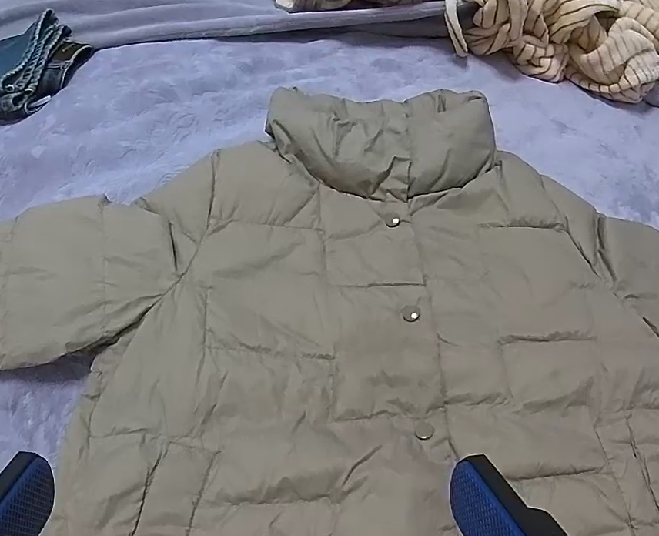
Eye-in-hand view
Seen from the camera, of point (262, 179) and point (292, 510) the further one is point (262, 179).
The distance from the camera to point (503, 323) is 39.1 centimetres.
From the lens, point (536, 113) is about 60.4 centimetres away.
